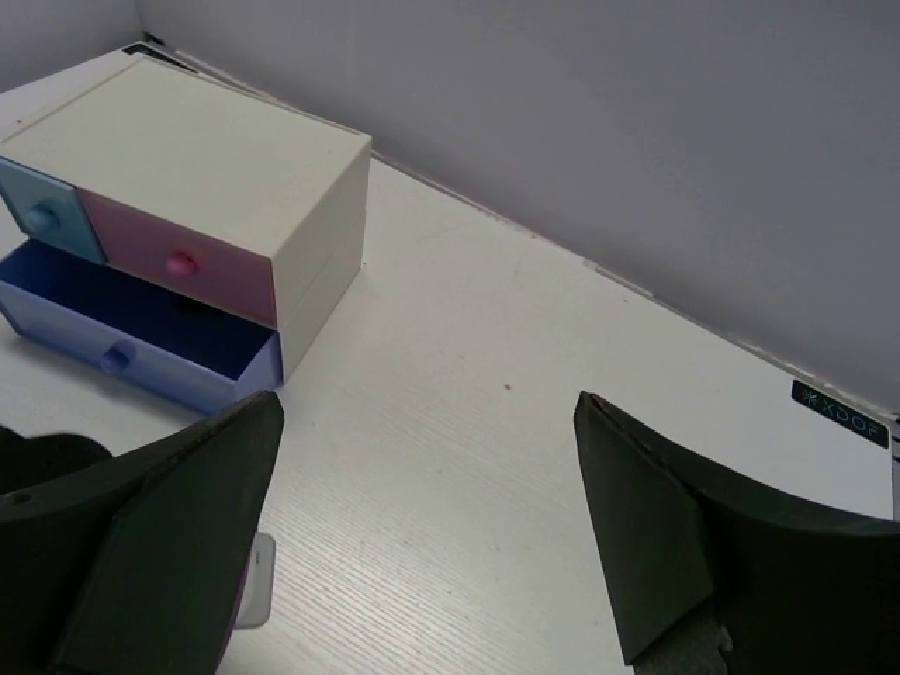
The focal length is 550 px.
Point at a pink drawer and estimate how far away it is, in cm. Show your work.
Location: (148, 246)
Edges: (92, 227), (273, 294)
Size in pixels = sqrt((273 - 92)**2 + (294 - 227)**2) = 193 px
Physical size ~ 14.8 cm
Depth = focal length * physical size / size in pixels = 550 * 14.8 / 193 = 42.2 cm
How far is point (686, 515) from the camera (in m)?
0.082
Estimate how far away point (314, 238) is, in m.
0.435
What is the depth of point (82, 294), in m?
0.514
